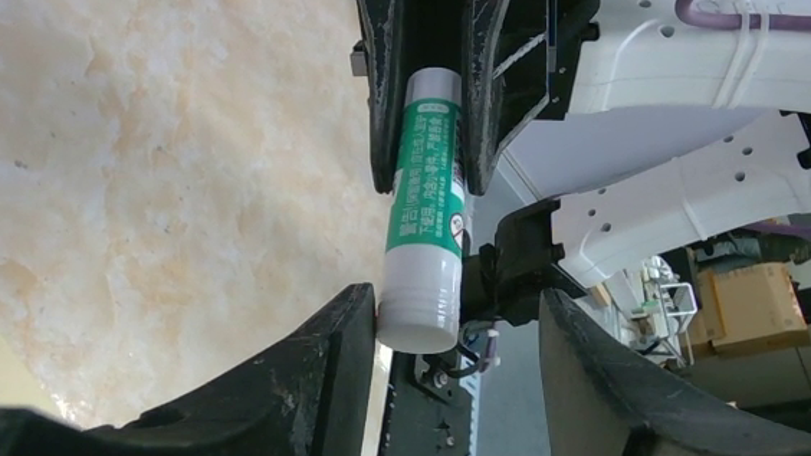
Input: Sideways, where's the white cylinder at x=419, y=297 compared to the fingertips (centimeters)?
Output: 0.8 cm to the left
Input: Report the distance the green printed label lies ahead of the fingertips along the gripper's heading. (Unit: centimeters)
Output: around 2.3 cm
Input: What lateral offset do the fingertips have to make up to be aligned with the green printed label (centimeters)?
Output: 0.6 cm to the left
